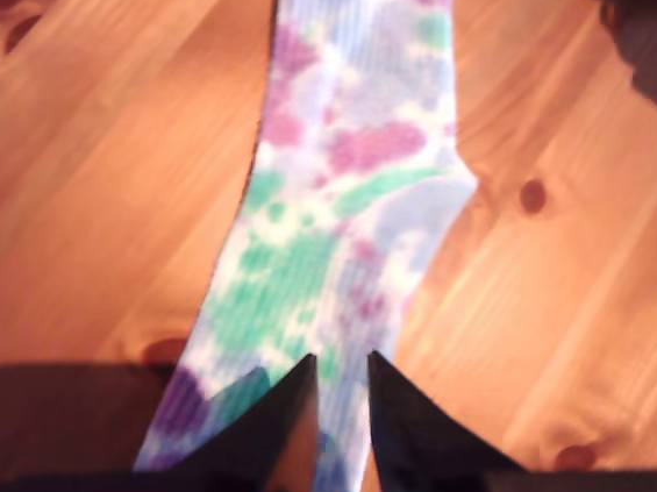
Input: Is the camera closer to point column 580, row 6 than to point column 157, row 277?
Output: nope
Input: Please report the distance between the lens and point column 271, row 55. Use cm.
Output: 20.7
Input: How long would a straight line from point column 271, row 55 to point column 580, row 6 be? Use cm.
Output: 13.4
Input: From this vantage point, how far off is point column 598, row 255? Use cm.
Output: 21.4
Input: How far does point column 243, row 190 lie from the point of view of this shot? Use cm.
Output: 19.9
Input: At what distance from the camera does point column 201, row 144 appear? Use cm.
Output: 19.9
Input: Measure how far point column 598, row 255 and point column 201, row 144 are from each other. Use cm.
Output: 16.3
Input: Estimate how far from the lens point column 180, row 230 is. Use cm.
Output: 19.4
